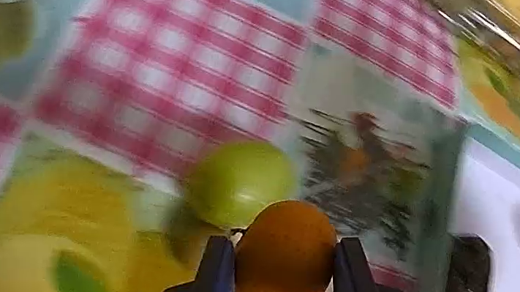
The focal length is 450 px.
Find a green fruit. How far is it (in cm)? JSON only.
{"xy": [240, 178], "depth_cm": 18.8}
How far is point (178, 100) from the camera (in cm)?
22.7
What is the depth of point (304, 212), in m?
0.12
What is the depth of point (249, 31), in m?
0.26
